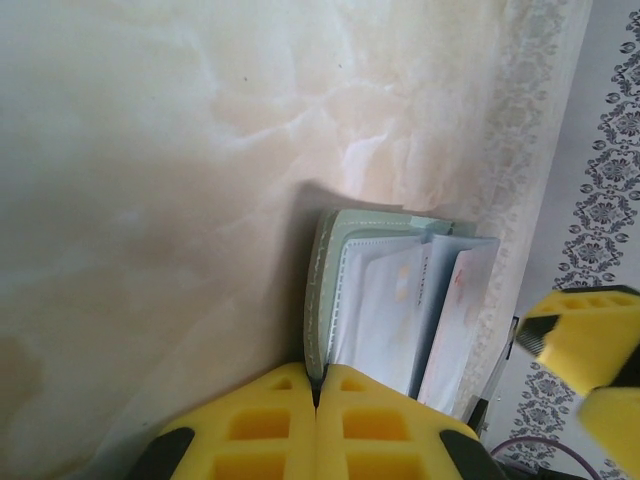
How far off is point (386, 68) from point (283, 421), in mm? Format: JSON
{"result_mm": 85}

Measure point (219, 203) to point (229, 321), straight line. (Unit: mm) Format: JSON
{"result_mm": 23}

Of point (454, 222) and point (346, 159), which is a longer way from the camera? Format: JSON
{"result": "point (454, 222)"}

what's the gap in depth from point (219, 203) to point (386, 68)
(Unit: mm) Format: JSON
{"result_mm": 34}

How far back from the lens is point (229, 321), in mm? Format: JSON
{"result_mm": 74}

